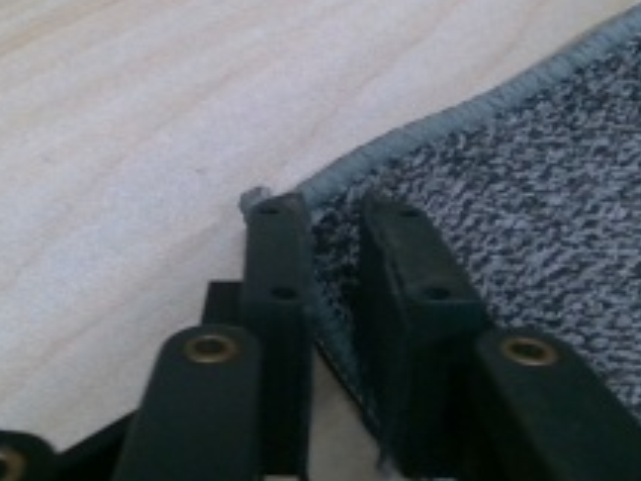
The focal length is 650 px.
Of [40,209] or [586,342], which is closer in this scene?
[586,342]

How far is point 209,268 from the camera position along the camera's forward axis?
0.115m

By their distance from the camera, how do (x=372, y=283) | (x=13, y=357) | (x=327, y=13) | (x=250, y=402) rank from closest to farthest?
(x=250, y=402), (x=372, y=283), (x=13, y=357), (x=327, y=13)

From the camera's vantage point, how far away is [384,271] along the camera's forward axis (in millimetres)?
82

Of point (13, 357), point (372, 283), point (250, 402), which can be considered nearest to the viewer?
point (250, 402)

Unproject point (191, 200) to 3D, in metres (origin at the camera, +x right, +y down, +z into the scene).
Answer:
(-0.024, -0.007, 0.118)

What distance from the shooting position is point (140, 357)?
0.109 metres

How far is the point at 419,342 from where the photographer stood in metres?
0.075

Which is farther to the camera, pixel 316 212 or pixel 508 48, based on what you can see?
pixel 508 48

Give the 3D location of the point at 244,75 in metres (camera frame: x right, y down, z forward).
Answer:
(-0.015, -0.033, 0.127)

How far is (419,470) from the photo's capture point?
0.262 ft

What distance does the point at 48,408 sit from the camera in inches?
4.16

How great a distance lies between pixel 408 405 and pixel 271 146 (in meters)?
0.062

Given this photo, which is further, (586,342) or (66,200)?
(66,200)

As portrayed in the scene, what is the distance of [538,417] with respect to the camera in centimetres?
6.4

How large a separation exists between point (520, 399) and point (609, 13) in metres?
0.104

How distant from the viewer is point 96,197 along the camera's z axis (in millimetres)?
117

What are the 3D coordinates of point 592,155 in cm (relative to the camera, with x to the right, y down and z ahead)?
(4.3, -1.4, 10.6)

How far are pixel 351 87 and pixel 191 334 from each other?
7.2cm

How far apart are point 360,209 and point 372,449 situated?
40 mm

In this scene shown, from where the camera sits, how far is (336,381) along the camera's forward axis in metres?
0.093

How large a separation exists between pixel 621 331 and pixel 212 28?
9.3 cm

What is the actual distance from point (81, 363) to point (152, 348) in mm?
12
